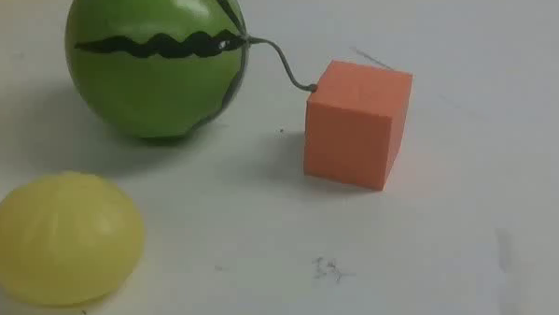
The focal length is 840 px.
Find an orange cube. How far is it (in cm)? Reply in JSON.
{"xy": [356, 124], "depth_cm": 33.8}
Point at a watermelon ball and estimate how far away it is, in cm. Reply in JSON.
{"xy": [155, 44], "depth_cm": 33.3}
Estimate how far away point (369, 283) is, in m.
0.32
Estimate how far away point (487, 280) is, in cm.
31.6
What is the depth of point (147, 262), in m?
0.33
